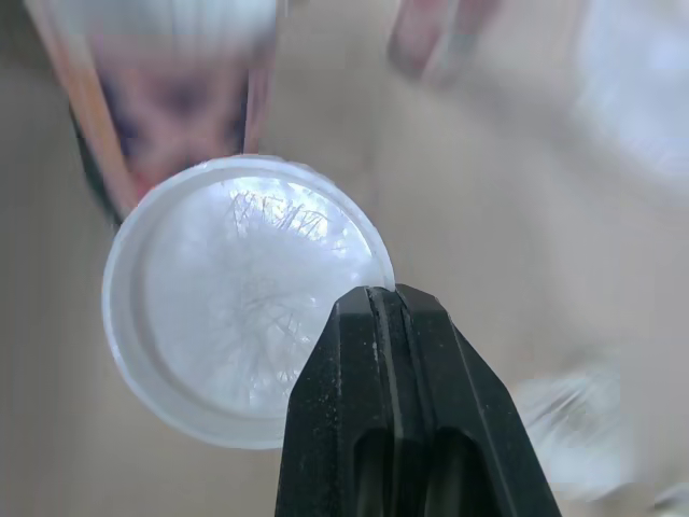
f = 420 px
[INFO] the lid @ (237,291) distance from lens: 11.0cm
[INFO] depth of the spot at pixel (193,368): 10.8cm
[INFO] camera-to-spot at pixel (370,347) distance: 6.8cm
